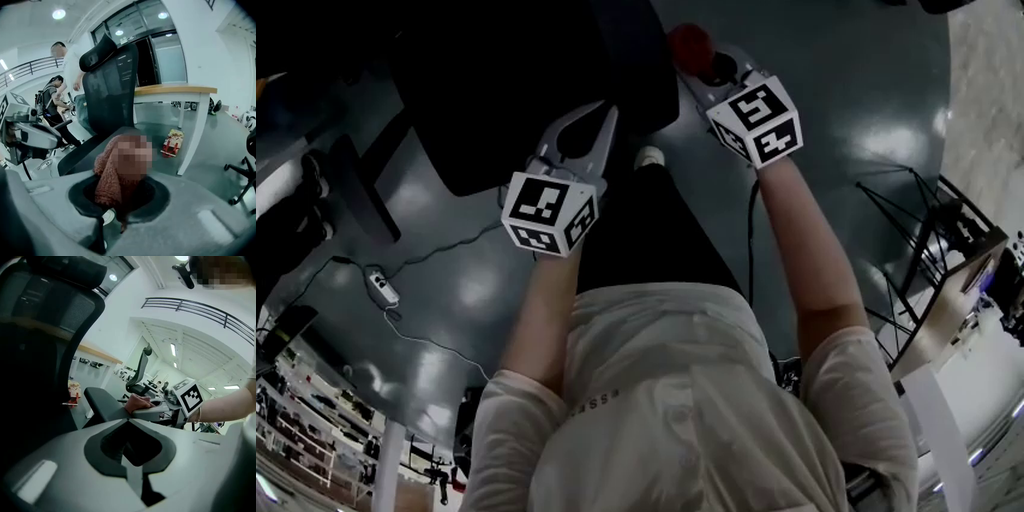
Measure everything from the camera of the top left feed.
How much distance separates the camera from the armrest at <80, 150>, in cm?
Seen from the camera, the armrest at <80, 150> lies at a depth of 52.7 cm.
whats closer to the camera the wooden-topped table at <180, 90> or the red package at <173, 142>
The nearer to the camera, of the wooden-topped table at <180, 90> and the red package at <173, 142>, is the wooden-topped table.
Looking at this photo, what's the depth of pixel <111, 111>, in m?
The distance between the lens and pixel <111, 111> is 0.443 m.
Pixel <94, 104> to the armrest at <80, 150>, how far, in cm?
The distance separating pixel <94, 104> and the armrest at <80, 150> is roughly 38.1 cm.
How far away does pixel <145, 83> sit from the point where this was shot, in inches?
The range from the camera to pixel <145, 83> is 113.1 in.
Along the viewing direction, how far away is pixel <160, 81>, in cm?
From the lens, pixel <160, 81> is about 233.5 cm away.
